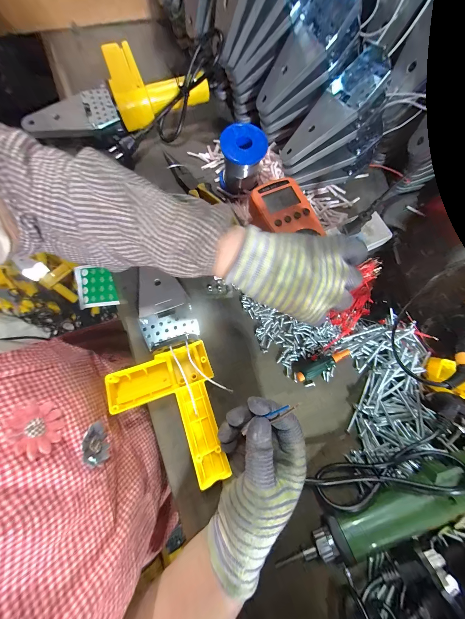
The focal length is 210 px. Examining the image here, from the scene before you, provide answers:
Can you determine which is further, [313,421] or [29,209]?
[313,421]

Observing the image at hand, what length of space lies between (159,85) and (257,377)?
0.44m

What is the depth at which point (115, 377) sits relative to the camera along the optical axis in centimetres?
24.1

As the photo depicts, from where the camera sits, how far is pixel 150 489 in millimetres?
237

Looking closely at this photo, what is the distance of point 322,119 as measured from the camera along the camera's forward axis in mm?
272

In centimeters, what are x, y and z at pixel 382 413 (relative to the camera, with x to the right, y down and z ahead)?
(18.8, 13.1, 26.1)

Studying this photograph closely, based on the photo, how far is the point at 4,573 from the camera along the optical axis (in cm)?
12.2

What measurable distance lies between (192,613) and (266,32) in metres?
0.61

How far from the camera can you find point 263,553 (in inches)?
6.81

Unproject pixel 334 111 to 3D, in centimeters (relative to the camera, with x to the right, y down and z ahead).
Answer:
(13.0, -25.1, 26.5)

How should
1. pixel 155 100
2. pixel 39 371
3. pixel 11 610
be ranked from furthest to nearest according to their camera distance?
pixel 155 100
pixel 39 371
pixel 11 610

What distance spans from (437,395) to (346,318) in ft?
0.45

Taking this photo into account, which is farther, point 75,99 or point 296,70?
point 75,99

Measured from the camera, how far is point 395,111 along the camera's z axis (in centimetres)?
27.6

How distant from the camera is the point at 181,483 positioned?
0.782 feet

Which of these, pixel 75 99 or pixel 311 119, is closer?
pixel 311 119

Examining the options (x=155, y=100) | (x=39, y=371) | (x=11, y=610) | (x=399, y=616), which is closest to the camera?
(x=11, y=610)

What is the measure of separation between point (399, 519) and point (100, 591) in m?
0.28

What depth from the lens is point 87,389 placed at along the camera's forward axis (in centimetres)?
20.9

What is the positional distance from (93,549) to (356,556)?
0.24 metres

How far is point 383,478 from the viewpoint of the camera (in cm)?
22.8

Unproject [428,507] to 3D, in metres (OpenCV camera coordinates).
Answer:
(0.204, 0.205, 0.216)

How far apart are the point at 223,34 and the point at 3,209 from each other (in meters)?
0.32
